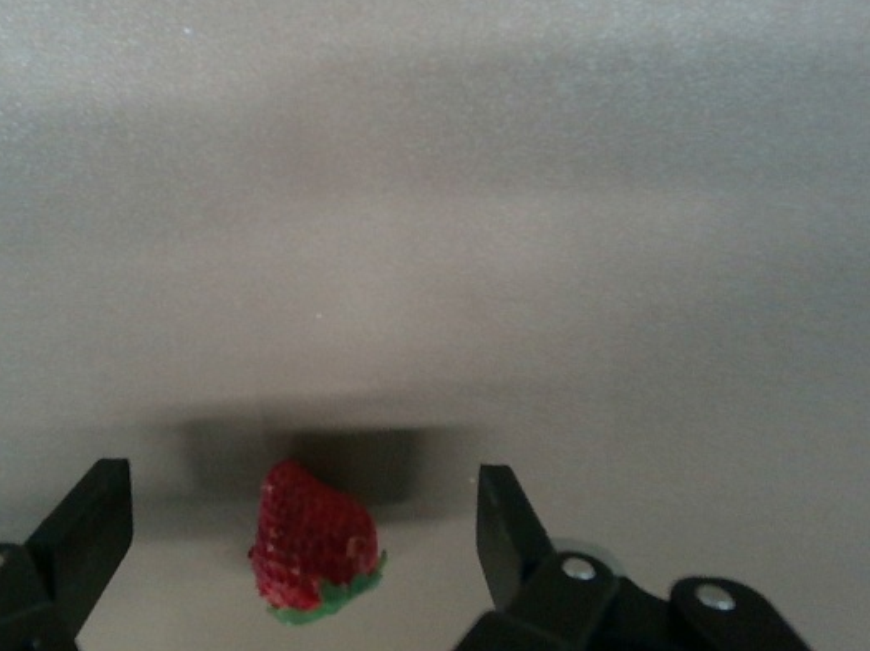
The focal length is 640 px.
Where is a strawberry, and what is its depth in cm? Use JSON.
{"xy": [315, 560], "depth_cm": 14.5}
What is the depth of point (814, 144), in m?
0.14
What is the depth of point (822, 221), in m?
0.15
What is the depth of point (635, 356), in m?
0.16
